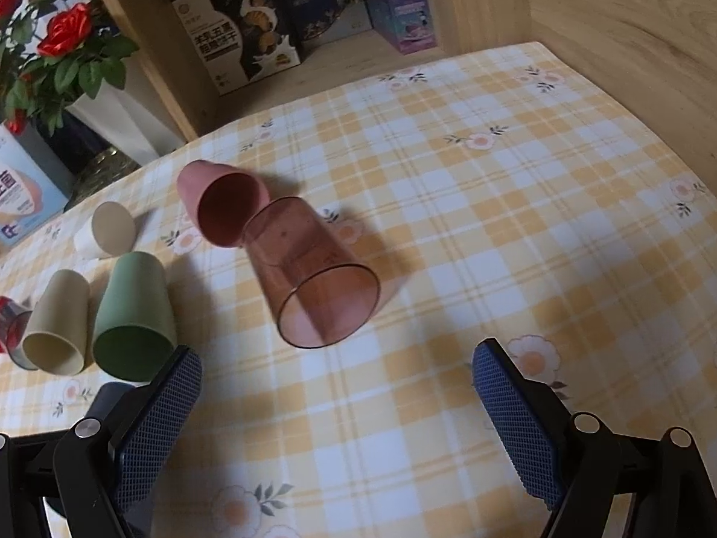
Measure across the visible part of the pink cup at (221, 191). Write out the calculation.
Actual size ≈ 6.8 cm
Endpoints: (197, 228), (237, 168)
Size in the image = √((237 − 197)² + (228 − 168)²) = 72 px
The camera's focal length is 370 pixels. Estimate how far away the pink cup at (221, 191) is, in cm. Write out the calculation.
Distance from the camera = focal length × actual size ÷ size in the image = 370 × 6.8 ÷ 72 = 34.9 cm
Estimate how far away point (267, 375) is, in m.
0.254
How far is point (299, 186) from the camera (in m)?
0.373
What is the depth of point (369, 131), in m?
0.401
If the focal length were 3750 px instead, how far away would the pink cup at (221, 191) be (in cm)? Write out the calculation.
Distance from the camera = focal length × actual size ÷ size in the image = 3750 × 6.8 ÷ 72 = 354.2 cm
